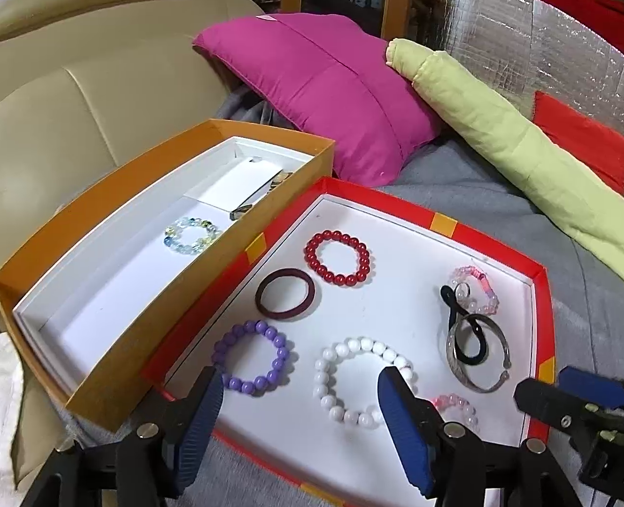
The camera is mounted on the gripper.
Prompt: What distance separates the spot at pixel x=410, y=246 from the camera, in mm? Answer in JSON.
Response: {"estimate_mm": 284}

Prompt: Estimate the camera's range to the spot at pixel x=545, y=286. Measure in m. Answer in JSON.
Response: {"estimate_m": 0.225}

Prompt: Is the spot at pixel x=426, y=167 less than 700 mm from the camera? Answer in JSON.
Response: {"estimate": true}

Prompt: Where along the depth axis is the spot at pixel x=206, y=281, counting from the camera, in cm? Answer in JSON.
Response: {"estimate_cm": 20.4}

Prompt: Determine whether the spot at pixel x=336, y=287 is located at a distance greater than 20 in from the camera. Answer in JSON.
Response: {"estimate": false}

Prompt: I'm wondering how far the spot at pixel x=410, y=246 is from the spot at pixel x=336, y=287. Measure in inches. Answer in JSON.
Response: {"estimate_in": 3.7}

